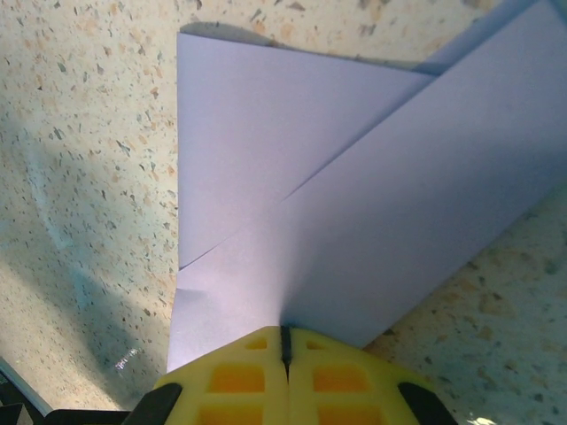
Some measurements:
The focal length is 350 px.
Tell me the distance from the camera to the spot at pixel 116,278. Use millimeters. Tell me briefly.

140 mm or so.

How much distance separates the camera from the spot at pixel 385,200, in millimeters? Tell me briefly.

Estimated at 65 mm.

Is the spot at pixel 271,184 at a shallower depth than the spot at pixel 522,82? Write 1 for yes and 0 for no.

0

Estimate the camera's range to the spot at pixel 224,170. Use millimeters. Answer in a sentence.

The camera is 86 mm from the spot at pixel 224,170.

